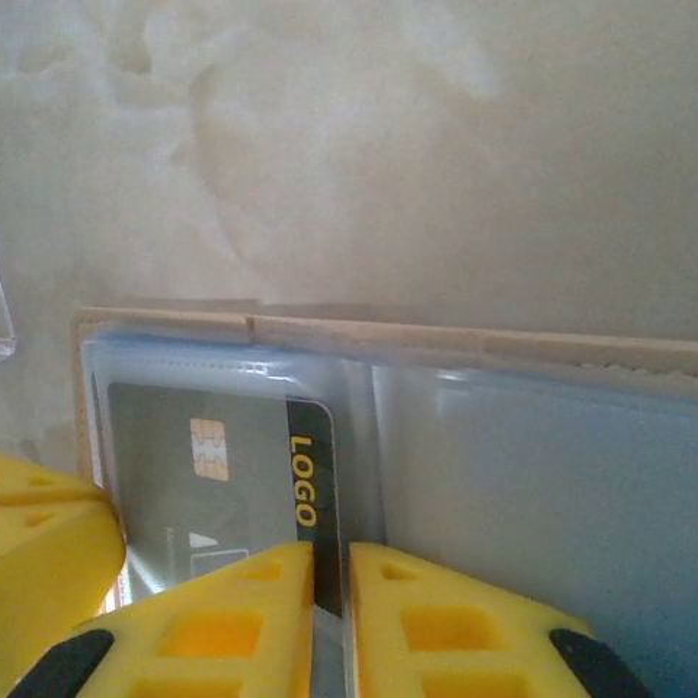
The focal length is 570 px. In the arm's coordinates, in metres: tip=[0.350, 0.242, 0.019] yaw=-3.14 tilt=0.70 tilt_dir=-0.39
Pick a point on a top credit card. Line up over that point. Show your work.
Top credit card: pixel (214, 451)
Going straight down, the gripper lands at: (336, 569)
Error right in the image: about -0.029 m
Error up in the image: about 0.014 m
Image right, in the arm's axes = (cos(yaw), sin(yaw)) = (cos(-3.14), sin(-3.14)) = (-1.000, -0.002)
Image up, in the arm's axes = (-sin(yaw), cos(yaw)) = (0.002, -1.000)
Move = error right * image right + error up * image up = -0.029 * (-1.000, -0.002) + 0.014 * (0.002, -1.000) = (0.029, -0.014) m
Goal = tip + move = (0.350, 0.242) + (0.029, -0.014) = (0.379, 0.228) m
Distance to move = sqrt(0.029^2 + (-0.014)^2) = 0.032 m
Lined up already (within 0.02 m)? 0.032 >= 0.02, so no
